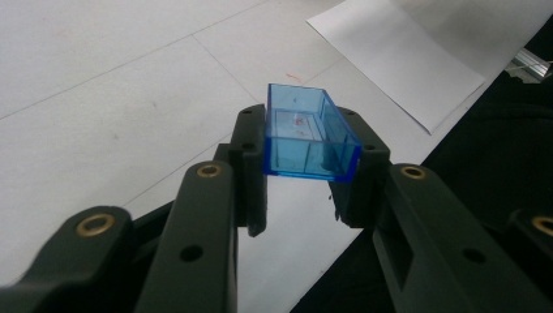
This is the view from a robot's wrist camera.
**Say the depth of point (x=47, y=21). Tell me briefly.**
Point (x=47, y=21) appears at a camera distance of 21.0 centimeters.

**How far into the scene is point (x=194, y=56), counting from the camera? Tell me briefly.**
Along the camera's viewing axis, point (x=194, y=56) is 22.2 centimeters out.

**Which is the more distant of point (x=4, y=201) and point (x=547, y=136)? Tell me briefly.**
Of the pair point (x=4, y=201) and point (x=547, y=136), the one farther out is point (x=547, y=136).

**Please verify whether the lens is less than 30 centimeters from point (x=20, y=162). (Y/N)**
Y.

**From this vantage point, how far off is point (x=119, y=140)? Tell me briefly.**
The range from the camera to point (x=119, y=140) is 18.1 centimeters.

